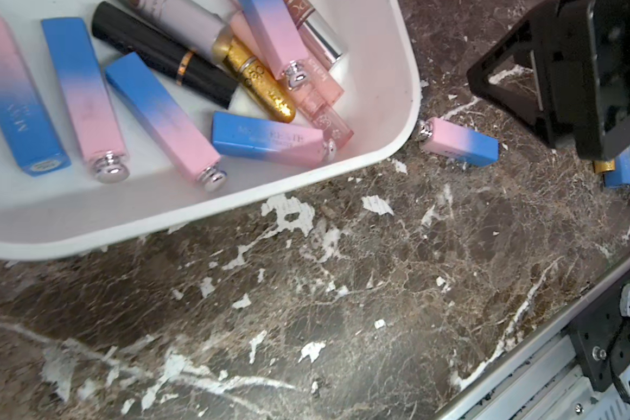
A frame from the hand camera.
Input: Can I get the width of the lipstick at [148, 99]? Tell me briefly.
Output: 0.9 in, roughly.
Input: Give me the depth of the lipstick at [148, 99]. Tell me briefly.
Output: The lipstick at [148, 99] sits about 7.9 in away.
